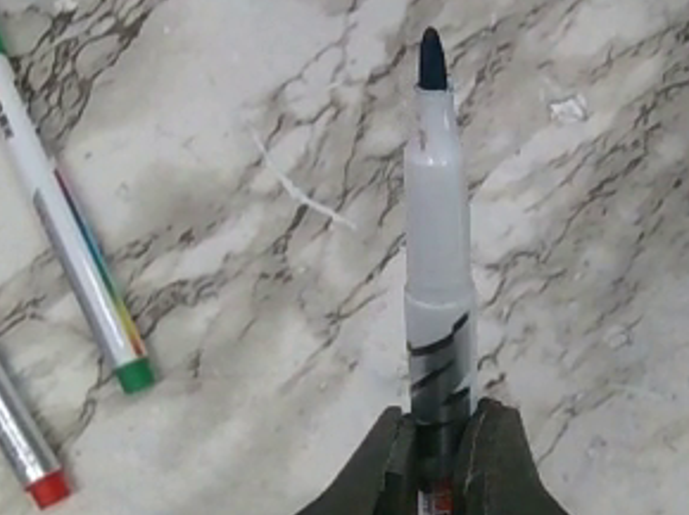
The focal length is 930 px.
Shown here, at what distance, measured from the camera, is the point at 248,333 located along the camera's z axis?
0.885ft

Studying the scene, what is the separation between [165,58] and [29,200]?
55 mm

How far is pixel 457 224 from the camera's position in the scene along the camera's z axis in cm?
12.0

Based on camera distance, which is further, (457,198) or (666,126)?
(666,126)

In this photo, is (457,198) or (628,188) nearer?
(457,198)

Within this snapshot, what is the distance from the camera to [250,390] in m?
0.27

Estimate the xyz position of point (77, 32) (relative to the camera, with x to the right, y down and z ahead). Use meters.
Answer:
(-0.074, -0.063, 0.281)

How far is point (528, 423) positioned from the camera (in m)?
0.26

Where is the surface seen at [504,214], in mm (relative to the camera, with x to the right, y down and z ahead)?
(47, -12, 270)

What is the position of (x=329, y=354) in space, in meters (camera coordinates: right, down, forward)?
(-0.004, 0.028, 0.268)

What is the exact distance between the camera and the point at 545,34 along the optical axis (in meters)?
0.28

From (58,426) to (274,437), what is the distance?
2.33 inches

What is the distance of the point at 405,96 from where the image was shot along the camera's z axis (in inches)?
10.83

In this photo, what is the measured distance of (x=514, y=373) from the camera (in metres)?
0.27

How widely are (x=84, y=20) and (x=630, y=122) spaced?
0.16 metres

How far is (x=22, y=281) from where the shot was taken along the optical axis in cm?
27.4

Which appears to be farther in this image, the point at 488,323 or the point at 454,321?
the point at 488,323

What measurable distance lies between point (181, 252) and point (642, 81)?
0.14 metres

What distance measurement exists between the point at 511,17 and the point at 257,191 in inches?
3.55

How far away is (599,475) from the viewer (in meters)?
0.26
